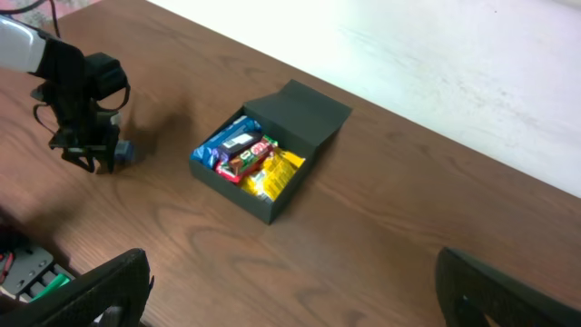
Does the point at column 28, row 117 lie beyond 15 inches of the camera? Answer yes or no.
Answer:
yes
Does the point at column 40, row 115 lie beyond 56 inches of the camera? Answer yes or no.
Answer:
no
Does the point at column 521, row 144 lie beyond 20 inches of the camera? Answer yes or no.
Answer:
yes
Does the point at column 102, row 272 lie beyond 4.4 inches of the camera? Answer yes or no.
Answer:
no
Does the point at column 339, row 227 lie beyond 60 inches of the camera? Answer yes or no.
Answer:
no
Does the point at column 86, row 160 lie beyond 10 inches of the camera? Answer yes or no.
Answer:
yes
